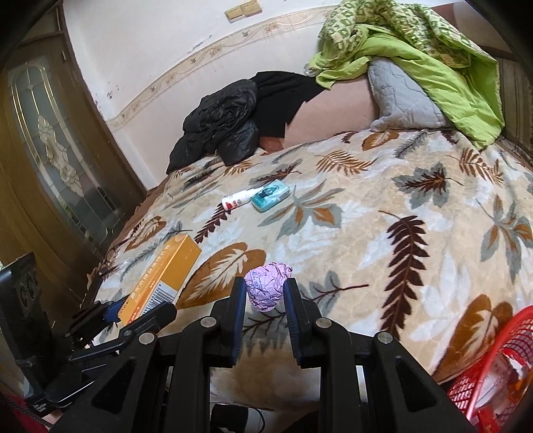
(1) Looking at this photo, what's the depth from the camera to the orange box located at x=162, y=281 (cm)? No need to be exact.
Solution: 15 centimeters
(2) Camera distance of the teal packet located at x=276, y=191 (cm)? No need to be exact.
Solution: 41 centimeters
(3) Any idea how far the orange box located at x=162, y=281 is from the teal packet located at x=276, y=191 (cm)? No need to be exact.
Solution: 30 centimeters
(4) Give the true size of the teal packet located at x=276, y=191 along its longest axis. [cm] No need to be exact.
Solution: 8 centimeters
